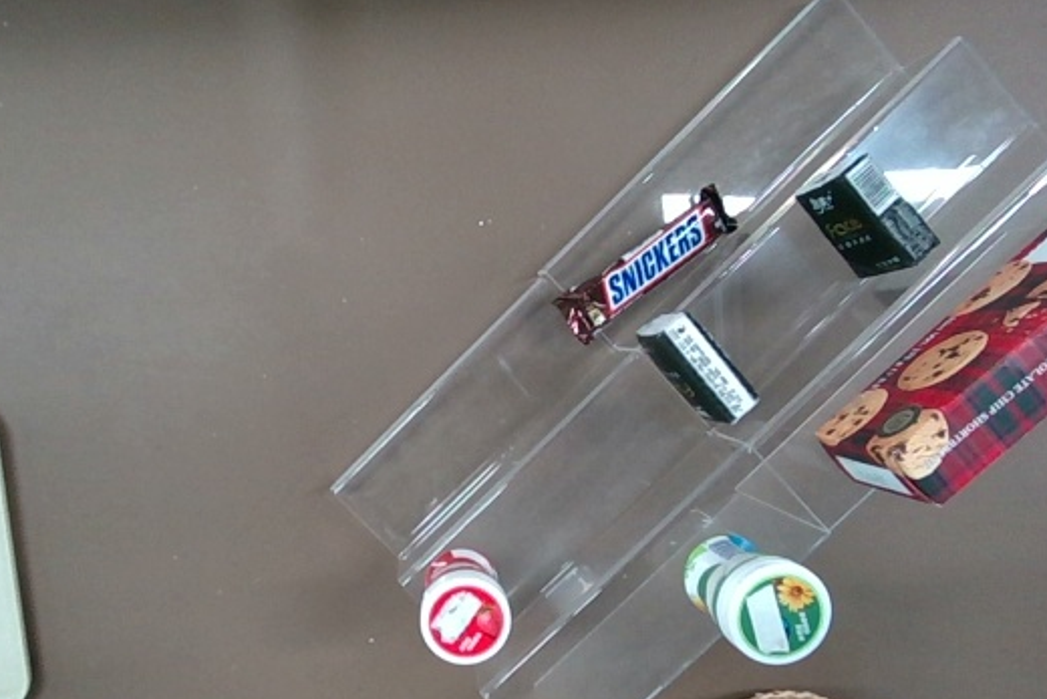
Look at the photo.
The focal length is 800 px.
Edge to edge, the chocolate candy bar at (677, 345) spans 1.4in.
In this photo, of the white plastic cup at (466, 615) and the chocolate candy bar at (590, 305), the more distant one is the chocolate candy bar.
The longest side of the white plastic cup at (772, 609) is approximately 3.1in.
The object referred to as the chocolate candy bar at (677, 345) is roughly 2.9in long.
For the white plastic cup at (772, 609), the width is 1.9in.
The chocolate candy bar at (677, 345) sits 18.1in from the camera.
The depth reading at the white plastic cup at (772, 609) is 15.0in.
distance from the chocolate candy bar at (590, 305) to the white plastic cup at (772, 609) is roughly 9.3in
